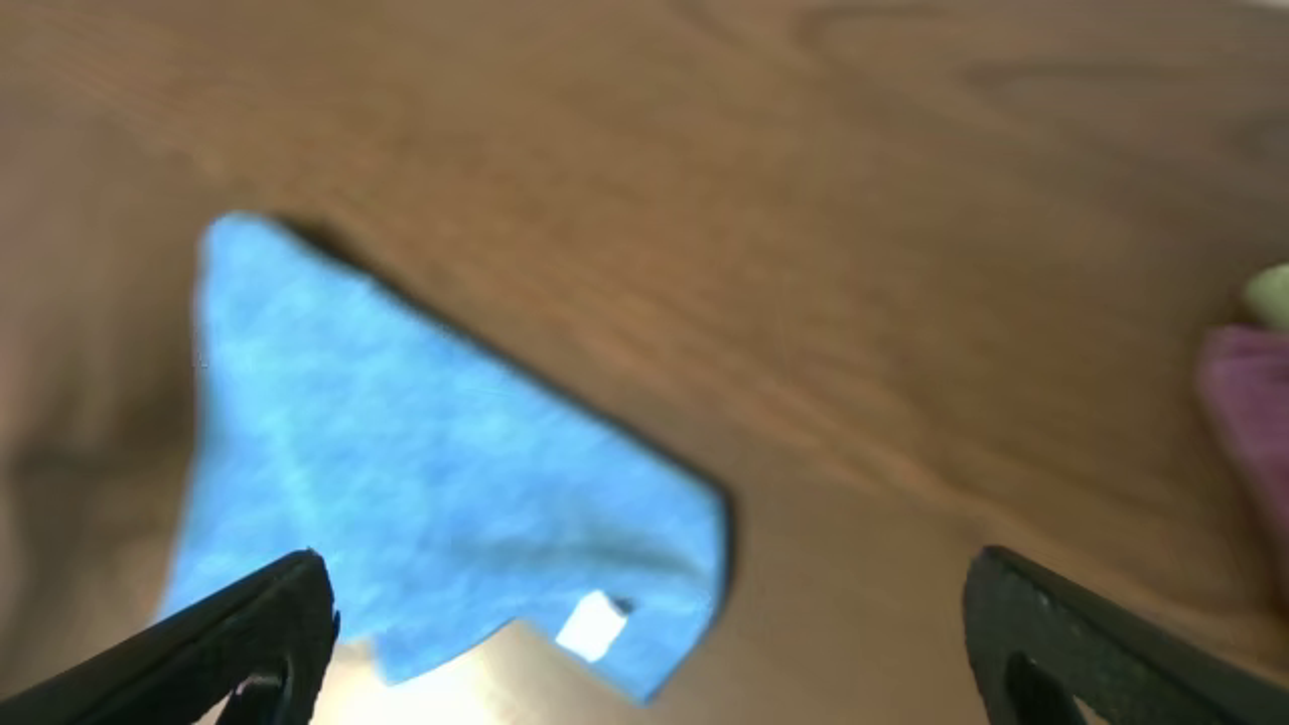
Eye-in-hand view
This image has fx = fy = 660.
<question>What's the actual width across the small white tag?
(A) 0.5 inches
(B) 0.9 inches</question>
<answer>B</answer>
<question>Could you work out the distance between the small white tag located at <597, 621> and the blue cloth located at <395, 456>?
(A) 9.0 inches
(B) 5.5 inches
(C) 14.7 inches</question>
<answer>B</answer>
